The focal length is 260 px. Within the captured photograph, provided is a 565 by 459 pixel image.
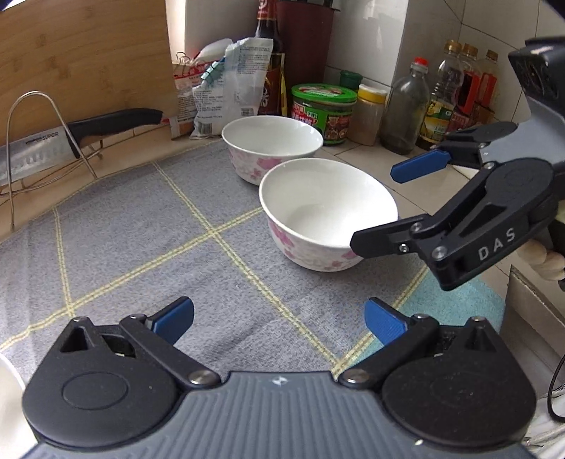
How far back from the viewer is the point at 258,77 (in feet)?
1.097

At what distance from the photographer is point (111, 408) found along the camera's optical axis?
3.8 cm

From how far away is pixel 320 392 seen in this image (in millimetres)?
52

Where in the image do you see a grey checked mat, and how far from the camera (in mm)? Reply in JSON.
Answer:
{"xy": [141, 229], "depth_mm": 226}

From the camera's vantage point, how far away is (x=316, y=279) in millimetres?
206

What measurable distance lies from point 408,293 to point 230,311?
14.7cm

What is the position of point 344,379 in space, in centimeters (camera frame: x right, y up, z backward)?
(1.6, -3.5, -5.7)

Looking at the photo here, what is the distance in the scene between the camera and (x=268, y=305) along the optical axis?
0.187 meters

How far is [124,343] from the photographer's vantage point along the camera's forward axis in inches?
3.21

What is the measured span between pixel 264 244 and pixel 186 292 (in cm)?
7.9

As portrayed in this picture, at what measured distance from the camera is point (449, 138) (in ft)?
0.605

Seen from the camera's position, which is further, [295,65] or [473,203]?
[295,65]

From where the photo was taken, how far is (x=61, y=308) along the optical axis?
0.155 metres

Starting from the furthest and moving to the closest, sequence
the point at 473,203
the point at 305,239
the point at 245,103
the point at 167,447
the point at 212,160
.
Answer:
the point at 245,103 > the point at 212,160 > the point at 305,239 > the point at 473,203 > the point at 167,447

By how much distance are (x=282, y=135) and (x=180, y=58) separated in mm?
259

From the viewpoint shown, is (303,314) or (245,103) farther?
(245,103)

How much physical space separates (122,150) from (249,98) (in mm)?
206

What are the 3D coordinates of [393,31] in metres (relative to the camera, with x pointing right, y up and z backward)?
(0.188, 0.339, -0.304)
